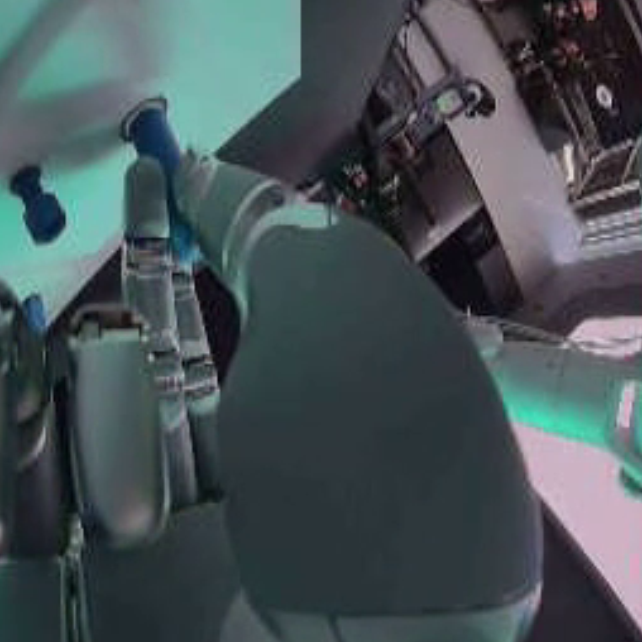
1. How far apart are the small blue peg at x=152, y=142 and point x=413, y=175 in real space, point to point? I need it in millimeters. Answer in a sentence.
The distance separating the small blue peg at x=152, y=142 and point x=413, y=175 is roughly 1373 mm.
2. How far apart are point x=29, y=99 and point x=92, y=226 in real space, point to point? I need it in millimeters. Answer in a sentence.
The distance separating point x=29, y=99 and point x=92, y=226 is roughly 100 mm.
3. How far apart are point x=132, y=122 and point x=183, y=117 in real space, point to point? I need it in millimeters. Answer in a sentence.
The distance separating point x=132, y=122 and point x=183, y=117 is roughly 38 mm.
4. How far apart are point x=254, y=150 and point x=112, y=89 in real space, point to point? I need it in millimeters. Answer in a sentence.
The distance separating point x=254, y=150 and point x=112, y=89 is roughly 191 mm.
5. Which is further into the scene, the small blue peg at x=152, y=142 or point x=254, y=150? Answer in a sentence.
Comparing how far the small blue peg at x=152, y=142 and point x=254, y=150 are from the camera, the farther is point x=254, y=150.
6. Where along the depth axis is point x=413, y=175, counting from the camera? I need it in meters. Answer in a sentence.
The depth of point x=413, y=175 is 1.334 m.
